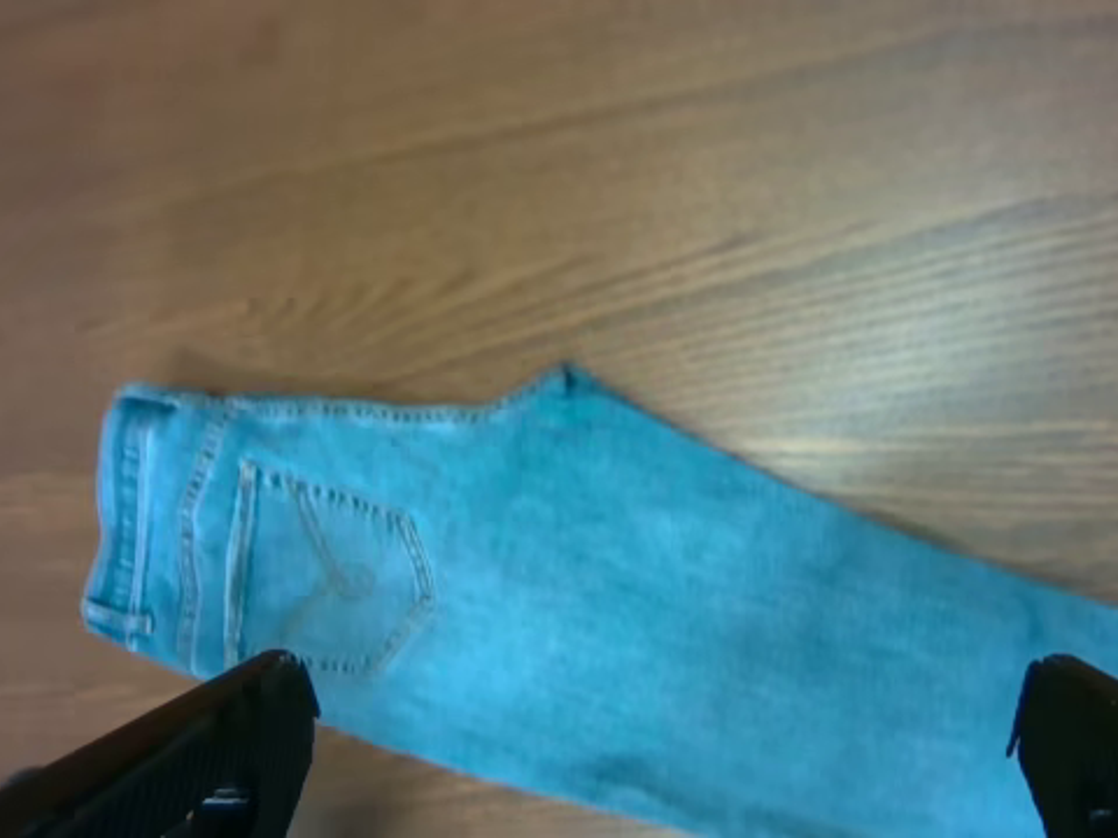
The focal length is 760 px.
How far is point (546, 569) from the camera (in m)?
0.469
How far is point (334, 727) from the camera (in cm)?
51.3
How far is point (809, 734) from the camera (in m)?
0.425
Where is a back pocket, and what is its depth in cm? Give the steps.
Location: (331, 583)
Opposite edges: (322, 669), (336, 490)
Apparent span = sqrt((336 - 322)^2 + (669 - 490)^2) = 180 px
Actual span: about 12.0 cm
Depth = focal length * actual span / apparent span = 760 * 12.0 / 180 = 50.7 cm
